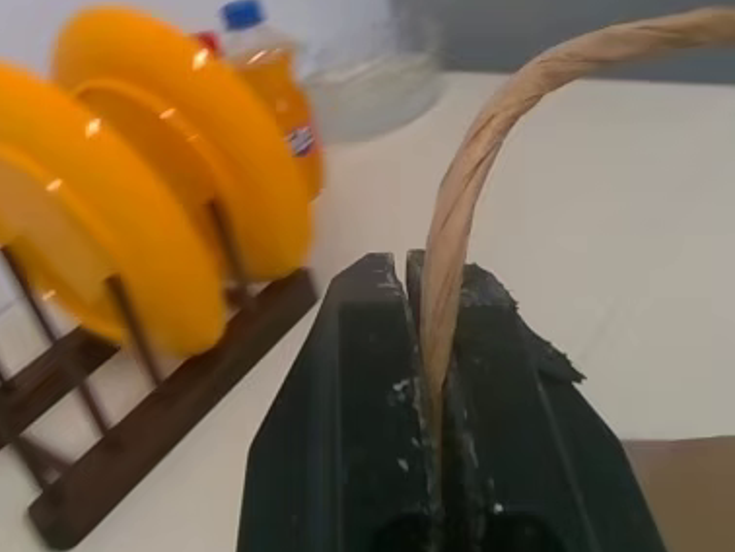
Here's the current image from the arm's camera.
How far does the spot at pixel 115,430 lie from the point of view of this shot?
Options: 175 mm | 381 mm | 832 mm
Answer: 381 mm
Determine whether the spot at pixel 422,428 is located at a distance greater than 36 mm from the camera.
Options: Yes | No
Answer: Yes
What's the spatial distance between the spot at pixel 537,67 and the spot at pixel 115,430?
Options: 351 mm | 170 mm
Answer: 351 mm
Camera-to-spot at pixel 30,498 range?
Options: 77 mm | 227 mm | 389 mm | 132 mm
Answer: 389 mm
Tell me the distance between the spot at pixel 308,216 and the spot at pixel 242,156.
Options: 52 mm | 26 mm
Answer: 52 mm
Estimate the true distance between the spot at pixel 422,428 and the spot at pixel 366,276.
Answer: 23 mm.
